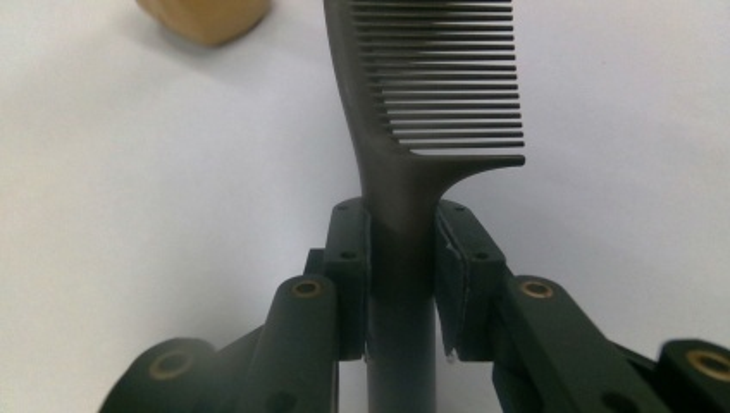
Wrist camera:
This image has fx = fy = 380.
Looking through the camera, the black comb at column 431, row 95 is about 8 centimeters away.
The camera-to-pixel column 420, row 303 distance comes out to 9 centimeters.
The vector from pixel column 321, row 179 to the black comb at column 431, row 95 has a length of 11 centimeters.
